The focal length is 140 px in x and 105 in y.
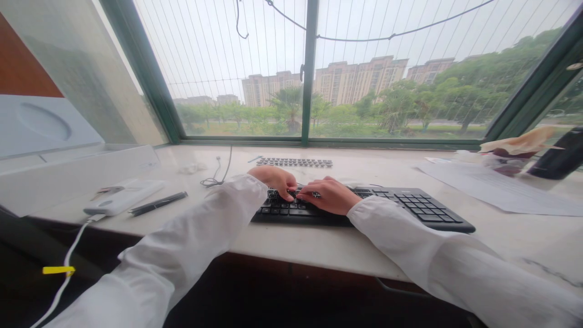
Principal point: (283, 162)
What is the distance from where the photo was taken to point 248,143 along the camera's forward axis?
1.02m

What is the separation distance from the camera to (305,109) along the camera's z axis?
0.72m

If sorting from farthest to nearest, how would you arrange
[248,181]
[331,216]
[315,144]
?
[315,144] → [331,216] → [248,181]

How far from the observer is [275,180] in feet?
0.96

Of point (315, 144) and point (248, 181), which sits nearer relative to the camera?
point (248, 181)

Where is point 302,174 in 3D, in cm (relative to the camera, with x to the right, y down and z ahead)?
(6.6, 5.5, 50.3)

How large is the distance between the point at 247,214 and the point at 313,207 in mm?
143

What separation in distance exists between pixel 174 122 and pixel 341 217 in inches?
48.71

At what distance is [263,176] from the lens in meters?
0.27

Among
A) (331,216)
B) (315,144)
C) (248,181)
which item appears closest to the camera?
(248,181)

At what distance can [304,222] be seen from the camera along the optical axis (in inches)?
11.14

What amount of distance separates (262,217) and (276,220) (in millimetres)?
29

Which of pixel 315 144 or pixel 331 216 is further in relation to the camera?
pixel 315 144

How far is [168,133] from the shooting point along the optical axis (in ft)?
3.35

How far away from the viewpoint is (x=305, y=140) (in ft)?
2.75

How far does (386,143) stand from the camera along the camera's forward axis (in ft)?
2.60

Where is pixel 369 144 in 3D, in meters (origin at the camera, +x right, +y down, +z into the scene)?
(0.492, -0.141, 0.814)

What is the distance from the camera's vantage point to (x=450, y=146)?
2.469 ft

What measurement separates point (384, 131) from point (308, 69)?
695.0cm

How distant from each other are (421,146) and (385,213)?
0.86 metres

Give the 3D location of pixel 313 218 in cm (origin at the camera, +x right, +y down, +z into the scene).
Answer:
(6.2, 14.9, 29.1)

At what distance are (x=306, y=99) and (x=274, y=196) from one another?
0.66 metres
